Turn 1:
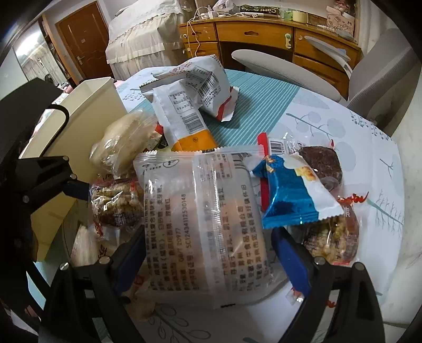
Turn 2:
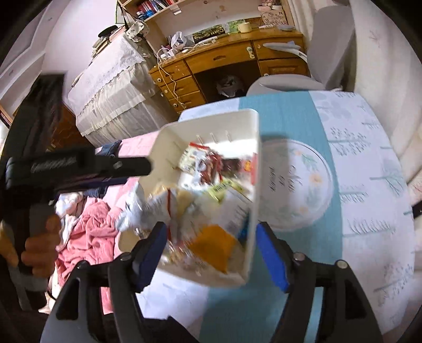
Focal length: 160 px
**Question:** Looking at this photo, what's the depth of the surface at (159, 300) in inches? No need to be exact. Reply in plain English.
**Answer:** About 10 inches from the camera.

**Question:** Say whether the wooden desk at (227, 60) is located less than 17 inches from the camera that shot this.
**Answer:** no

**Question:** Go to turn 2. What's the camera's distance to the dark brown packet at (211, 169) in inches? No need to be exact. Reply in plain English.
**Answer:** Depth: 14 inches.

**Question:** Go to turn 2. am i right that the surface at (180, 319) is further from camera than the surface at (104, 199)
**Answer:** no

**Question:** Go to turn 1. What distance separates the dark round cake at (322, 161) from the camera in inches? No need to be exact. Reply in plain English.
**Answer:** Its depth is about 5 inches.

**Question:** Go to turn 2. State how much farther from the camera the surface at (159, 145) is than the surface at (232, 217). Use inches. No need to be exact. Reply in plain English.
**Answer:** Just about 7 inches.

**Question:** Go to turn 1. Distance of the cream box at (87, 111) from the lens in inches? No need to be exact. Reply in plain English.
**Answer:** The depth is 5 inches.

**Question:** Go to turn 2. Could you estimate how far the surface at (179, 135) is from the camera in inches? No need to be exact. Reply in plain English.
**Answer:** Estimated at 16 inches.

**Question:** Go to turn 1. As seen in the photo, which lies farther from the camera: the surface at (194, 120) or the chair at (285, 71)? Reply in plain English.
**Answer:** The chair at (285, 71).

